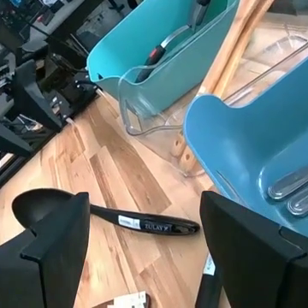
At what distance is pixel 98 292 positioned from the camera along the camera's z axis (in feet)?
1.113

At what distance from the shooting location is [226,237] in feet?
0.288

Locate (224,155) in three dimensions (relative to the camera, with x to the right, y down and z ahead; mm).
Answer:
(64, 1, 266)

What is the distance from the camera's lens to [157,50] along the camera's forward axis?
0.509 meters

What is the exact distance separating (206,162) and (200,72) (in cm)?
28.3

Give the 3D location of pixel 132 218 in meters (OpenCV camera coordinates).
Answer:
(-0.028, 0.080, 0.344)

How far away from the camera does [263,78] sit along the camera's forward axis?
399 millimetres

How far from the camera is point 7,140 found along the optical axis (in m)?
0.248

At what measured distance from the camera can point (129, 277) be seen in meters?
0.327

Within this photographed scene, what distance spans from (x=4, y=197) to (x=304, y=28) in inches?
28.14

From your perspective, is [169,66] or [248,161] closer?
[248,161]

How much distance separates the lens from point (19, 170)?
0.730m

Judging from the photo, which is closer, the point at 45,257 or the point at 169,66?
the point at 45,257

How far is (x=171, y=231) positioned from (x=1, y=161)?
0.703 meters

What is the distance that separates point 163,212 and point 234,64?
202mm

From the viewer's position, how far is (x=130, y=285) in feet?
1.048

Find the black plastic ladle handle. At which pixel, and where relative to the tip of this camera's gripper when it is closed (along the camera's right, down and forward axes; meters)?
(138, 224), offset (-0.017, 0.067, 0.225)

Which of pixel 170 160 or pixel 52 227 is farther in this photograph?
pixel 170 160
